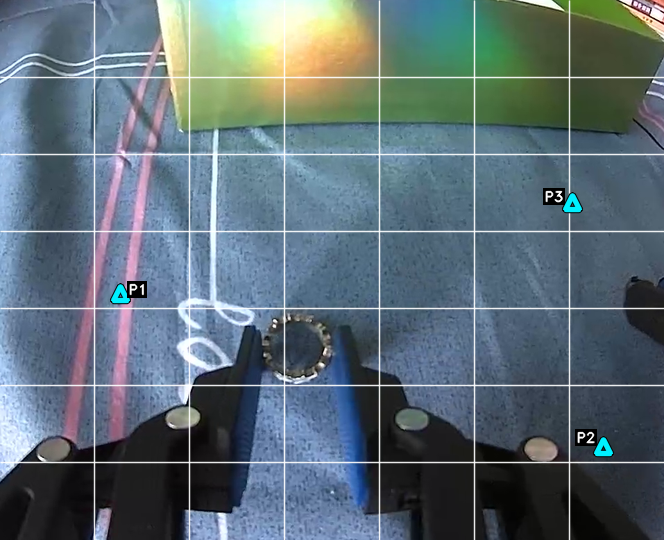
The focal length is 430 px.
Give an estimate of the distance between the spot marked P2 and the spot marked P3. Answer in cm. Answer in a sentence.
The estimated distance from the spot marked P3 to the spot marked P2 is 11.7 centimetres.

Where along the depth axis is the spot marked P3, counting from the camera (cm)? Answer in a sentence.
From where the picture was taken, the spot marked P3 is about 18.5 centimetres away.

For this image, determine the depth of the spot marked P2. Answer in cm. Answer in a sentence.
The depth of the spot marked P2 is 12.1 centimetres.

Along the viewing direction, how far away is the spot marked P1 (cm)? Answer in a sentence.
The camera is separated from the spot marked P1 by 13.9 centimetres.

